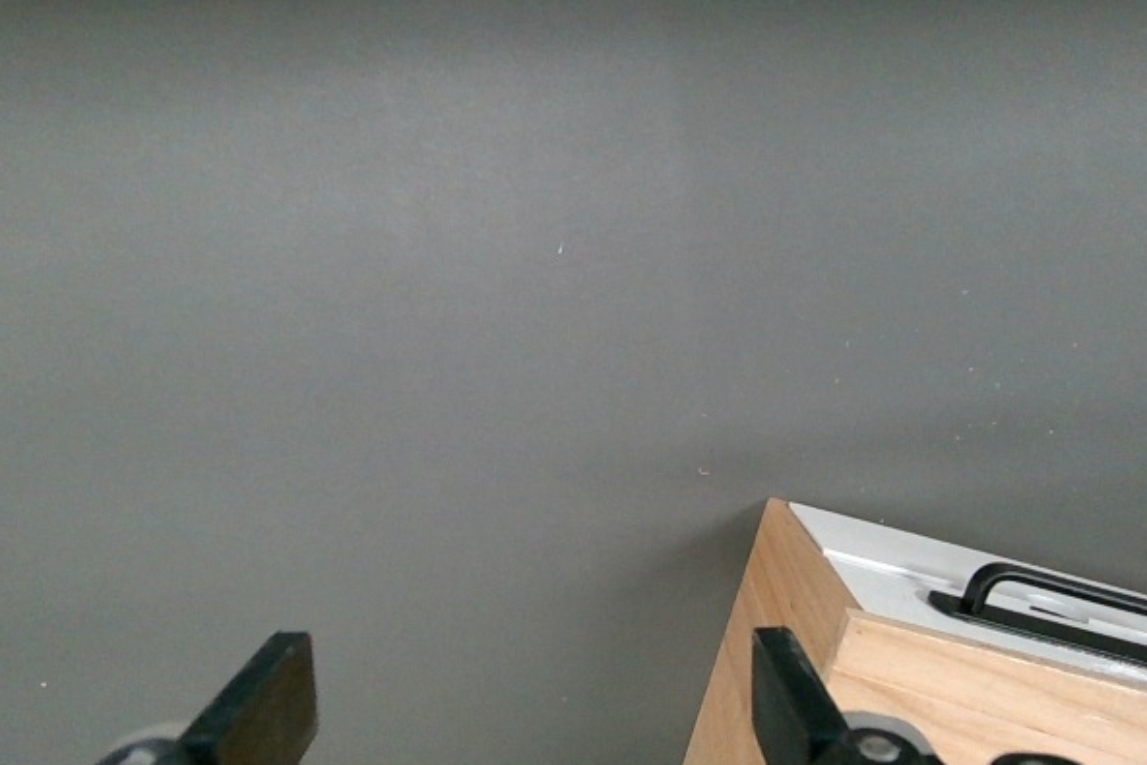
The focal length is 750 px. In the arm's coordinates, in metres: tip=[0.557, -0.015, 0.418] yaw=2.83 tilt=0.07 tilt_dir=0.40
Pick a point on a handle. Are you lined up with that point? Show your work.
Handle: at (1085, 593)
Going straight down, the gripper lands at: (598, 403)
Offset right in the picture ≈ 0.287 m
Offset up in the picture ≈ -0.096 m
Picture right, in the arm's axes = (cos(yaw), sin(yaw)) = (cos(2.83), sin(2.83)) = (-0.952, 0.307)
Picture up, in the arm's axes = (-sin(yaw), cos(yaw)) = (-0.307, -0.952)
Move = offset right * picture right + offset up * picture up = 0.287 * (-0.952, 0.307) + (-0.096) * (-0.307, -0.952) = (-0.244, 0.180) m
Target = tip + move = (0.557, -0.015) + (-0.244, 0.180) = (0.313, 0.165) m
Length of the move = sqrt((-0.244)^2 + 0.180^2) = 0.303 m
Lined up (within 0.02 m)? 0.303 >= 0.02, so no
